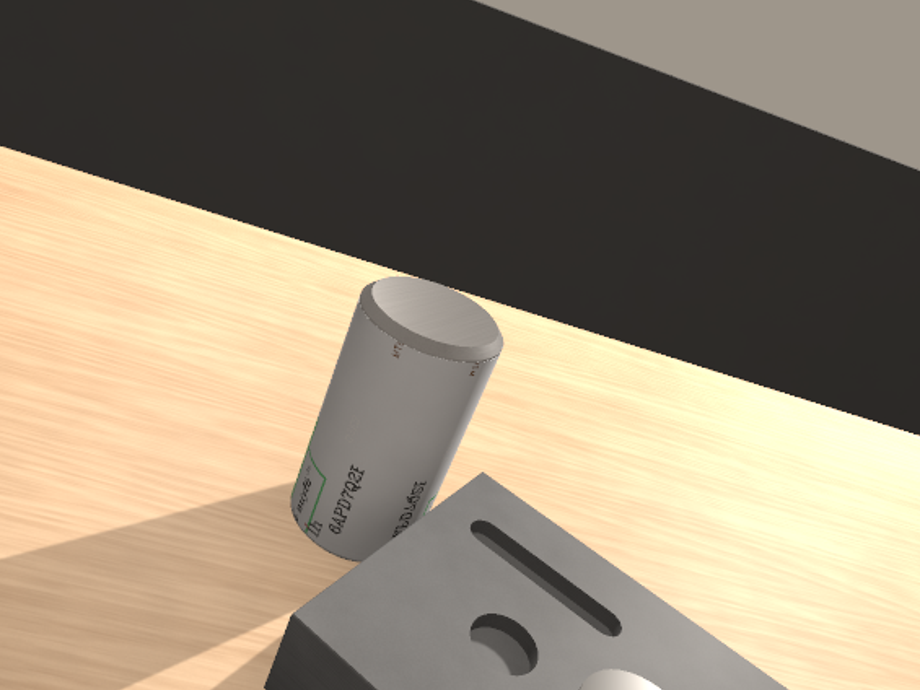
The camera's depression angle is 26°.
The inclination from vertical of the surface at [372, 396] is 0°.
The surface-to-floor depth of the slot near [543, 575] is 0.8 cm.
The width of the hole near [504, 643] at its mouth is 2.8 cm.
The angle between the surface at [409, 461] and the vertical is 0°.
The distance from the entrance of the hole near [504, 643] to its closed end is 0.8 cm.
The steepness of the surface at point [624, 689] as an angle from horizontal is 0°.
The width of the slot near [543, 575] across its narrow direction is 1.5 cm.
